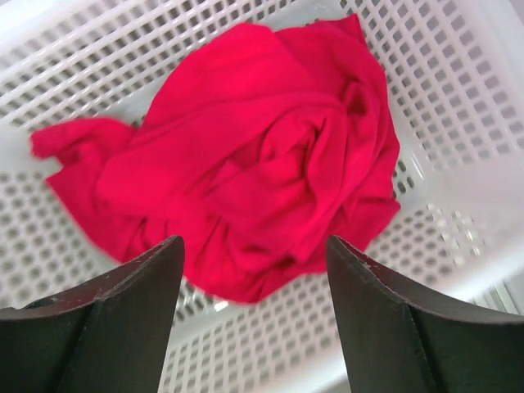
L/R of the basket near (458, 98) w.r.t. gripper	right
side shift to align with the t-shirt near (246, 155)	0.3in left
the t-shirt near (246, 155) along-axis distance ahead of gripper	3.7in
remaining stroke from the gripper tips to the basket near (458, 98)	4.6in
